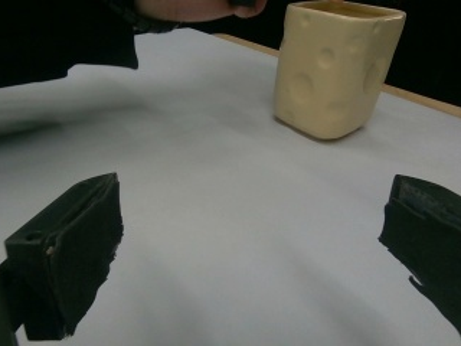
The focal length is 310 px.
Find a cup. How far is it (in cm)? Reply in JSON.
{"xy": [342, 35], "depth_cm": 24.3}
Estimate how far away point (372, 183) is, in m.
0.253
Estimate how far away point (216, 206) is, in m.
0.223
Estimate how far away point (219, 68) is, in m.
0.469
